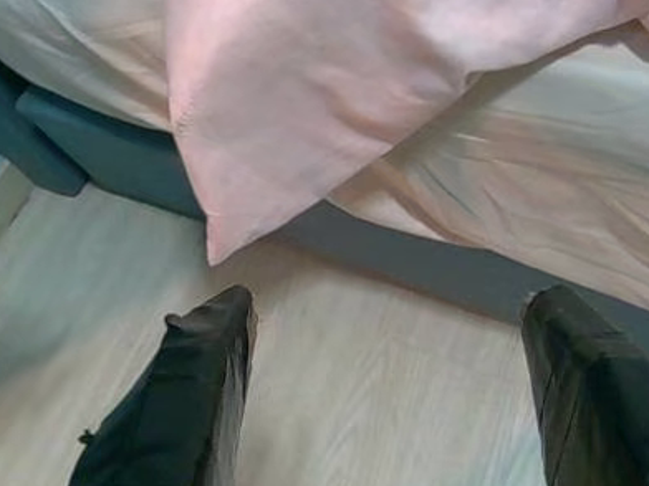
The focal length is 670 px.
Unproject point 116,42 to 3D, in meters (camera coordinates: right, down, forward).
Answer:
(-0.169, -0.164, 0.544)

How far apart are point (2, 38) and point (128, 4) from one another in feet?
0.660

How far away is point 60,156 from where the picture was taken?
900 mm

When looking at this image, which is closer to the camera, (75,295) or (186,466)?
(186,466)

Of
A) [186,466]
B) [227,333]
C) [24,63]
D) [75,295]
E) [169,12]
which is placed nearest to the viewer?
[186,466]

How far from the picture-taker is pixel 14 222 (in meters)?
0.921

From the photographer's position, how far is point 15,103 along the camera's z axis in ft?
2.591

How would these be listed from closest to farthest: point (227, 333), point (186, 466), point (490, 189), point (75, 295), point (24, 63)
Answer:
point (186, 466) < point (227, 333) < point (490, 189) < point (24, 63) < point (75, 295)

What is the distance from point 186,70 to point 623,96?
9.85 inches

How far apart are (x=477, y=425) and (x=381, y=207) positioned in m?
0.280

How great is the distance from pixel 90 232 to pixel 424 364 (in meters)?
0.492

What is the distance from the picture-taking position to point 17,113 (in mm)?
803

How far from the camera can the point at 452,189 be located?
50.8 cm

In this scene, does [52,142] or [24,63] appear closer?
[24,63]

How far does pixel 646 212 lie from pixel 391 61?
0.208 m

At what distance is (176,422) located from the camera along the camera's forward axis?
0.071 meters

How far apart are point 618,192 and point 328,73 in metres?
0.212

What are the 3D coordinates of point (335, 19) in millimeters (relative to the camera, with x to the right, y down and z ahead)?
(6, -115, 343)

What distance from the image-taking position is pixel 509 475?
66.7cm

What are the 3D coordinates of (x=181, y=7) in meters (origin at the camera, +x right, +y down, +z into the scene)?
(-0.075, -0.124, 0.352)

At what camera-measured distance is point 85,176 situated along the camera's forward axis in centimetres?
95.3

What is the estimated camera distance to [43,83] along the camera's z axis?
685mm

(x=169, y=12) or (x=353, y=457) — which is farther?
(x=353, y=457)
